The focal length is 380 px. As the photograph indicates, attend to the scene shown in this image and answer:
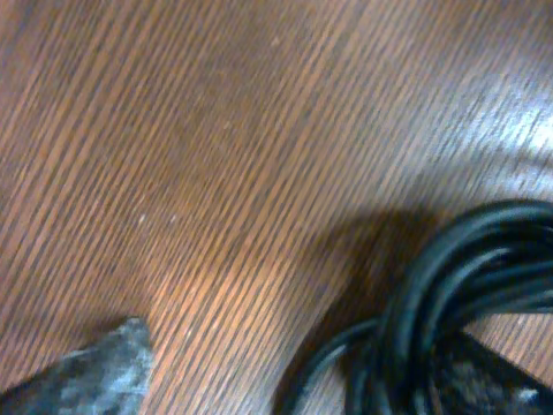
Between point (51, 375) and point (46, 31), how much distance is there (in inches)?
3.11

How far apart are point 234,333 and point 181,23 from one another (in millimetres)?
82

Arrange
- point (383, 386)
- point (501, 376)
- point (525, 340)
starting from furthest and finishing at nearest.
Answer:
point (525, 340)
point (383, 386)
point (501, 376)

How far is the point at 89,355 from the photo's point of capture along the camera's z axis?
0.241 feet

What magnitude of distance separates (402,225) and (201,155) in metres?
0.058

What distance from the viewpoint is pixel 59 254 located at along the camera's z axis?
0.325 ft

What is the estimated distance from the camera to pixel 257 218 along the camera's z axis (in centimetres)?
10.1

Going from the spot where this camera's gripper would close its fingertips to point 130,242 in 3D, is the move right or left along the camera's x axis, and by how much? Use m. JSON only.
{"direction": "left", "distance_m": 0.042}

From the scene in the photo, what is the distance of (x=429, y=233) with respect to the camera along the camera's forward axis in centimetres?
10.3

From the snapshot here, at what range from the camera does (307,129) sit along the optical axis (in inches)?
3.92

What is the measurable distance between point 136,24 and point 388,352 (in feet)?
0.330

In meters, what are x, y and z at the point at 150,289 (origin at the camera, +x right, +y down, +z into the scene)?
(-0.033, 0.022, 0.101)

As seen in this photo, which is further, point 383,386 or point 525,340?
point 525,340

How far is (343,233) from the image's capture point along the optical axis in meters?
0.102

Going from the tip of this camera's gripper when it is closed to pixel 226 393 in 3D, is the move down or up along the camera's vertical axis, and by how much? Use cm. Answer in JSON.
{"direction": "down", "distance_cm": 1.8}

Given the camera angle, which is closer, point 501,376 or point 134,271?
point 501,376

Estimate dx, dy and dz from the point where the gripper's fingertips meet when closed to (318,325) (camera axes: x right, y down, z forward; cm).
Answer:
(0.7, -0.1, 0.9)

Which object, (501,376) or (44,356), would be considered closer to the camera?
(501,376)

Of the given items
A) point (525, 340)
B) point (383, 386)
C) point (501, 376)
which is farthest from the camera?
point (525, 340)

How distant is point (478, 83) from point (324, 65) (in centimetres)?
4.4

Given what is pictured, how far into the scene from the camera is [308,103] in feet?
0.324

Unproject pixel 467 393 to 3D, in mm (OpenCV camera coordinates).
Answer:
(42, 41, 80)

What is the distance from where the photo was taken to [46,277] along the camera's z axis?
0.326 feet

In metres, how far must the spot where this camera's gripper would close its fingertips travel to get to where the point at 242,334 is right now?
0.016

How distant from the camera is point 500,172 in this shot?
4.03 inches

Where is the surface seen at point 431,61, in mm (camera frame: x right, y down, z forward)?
(42, -40, 99)

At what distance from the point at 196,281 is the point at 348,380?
0.050m
